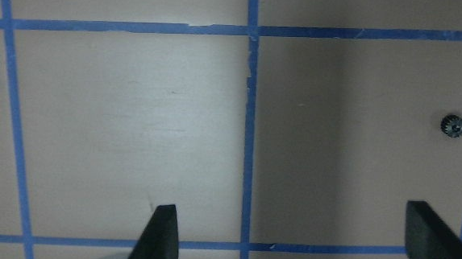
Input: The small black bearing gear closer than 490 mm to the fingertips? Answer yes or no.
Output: Yes
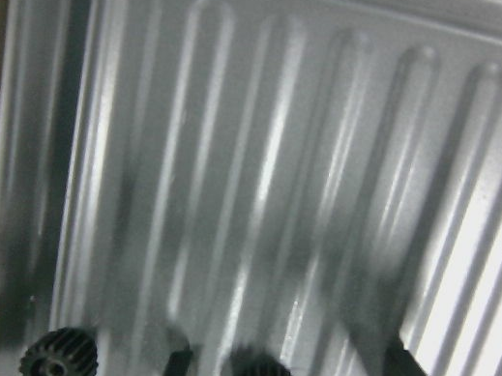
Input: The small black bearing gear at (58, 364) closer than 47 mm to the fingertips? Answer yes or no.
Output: No
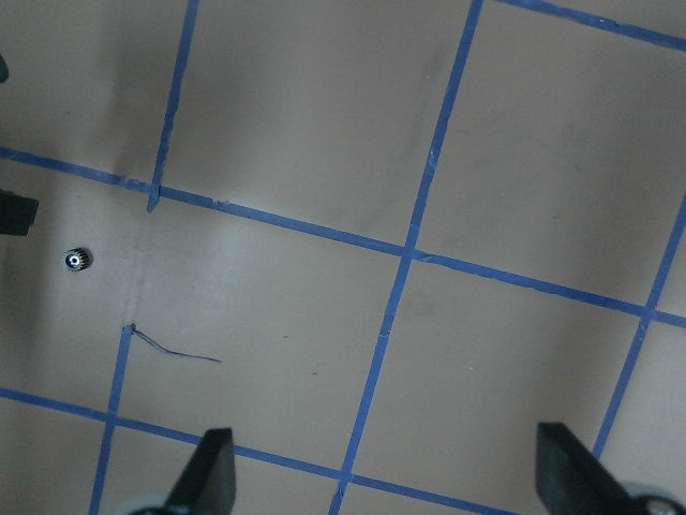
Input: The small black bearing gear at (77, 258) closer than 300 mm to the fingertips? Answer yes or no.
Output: No
